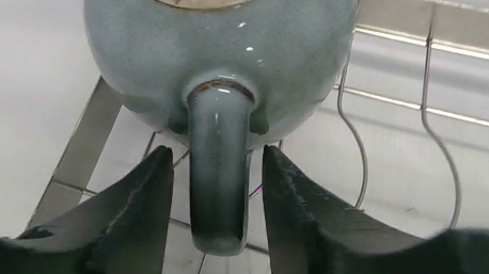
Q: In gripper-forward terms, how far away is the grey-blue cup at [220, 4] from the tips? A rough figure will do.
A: ~6 mm.
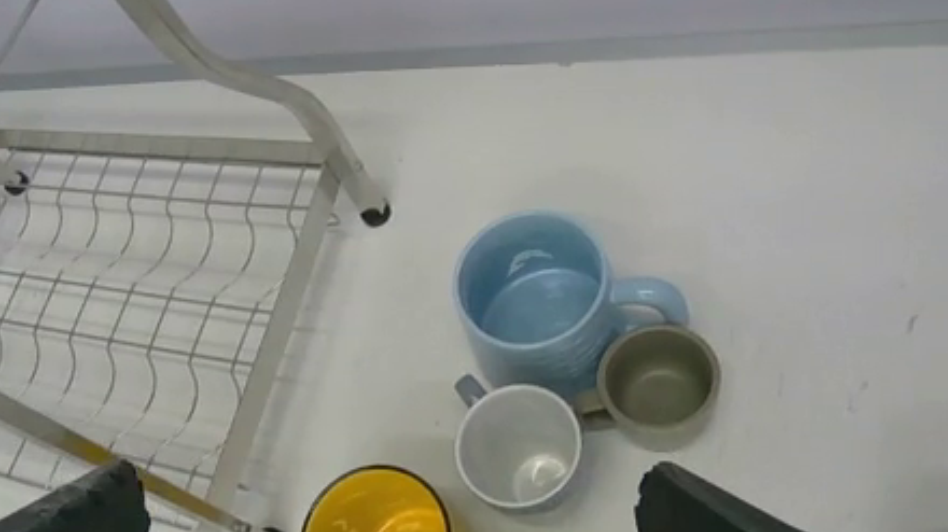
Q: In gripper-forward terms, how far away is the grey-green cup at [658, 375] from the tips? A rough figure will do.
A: ~249 mm.
